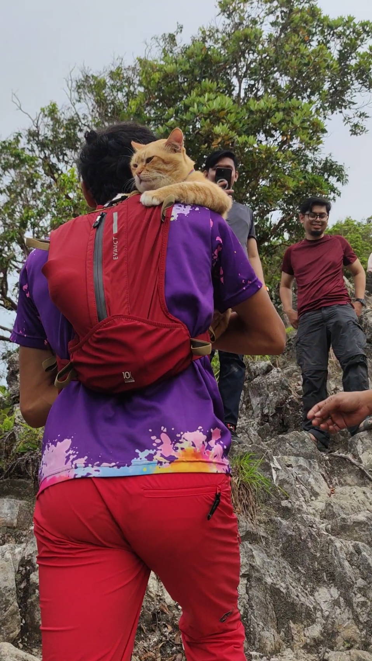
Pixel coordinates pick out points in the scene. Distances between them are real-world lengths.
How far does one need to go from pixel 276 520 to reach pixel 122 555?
2477 mm

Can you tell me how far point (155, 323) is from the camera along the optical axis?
3.93ft

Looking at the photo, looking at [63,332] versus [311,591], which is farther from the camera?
[311,591]

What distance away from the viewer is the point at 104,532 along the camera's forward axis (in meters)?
1.15

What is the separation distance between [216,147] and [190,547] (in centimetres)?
784

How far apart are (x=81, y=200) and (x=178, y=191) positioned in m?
7.70

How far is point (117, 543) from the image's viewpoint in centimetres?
117

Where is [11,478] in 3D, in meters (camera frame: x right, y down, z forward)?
(-1.46, 1.24, 4.23)

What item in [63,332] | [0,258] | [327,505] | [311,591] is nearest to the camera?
[63,332]

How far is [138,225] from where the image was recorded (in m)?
1.31

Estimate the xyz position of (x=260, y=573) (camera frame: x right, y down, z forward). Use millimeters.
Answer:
(442, 1437, 2980)

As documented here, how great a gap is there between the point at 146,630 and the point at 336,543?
127 centimetres

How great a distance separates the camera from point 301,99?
949 centimetres

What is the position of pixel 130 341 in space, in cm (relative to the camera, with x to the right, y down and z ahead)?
(-13, 3, 117)

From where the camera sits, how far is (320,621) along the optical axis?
2.81 m

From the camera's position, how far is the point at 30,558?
2.83m

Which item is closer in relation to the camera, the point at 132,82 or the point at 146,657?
the point at 146,657

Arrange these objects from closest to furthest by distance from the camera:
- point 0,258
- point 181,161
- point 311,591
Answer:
point 181,161 → point 311,591 → point 0,258

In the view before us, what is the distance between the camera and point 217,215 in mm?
1458

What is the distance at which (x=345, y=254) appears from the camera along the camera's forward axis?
5.26m

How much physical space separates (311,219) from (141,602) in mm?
4536

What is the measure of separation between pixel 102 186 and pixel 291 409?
178 inches

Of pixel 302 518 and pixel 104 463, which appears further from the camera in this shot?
pixel 302 518
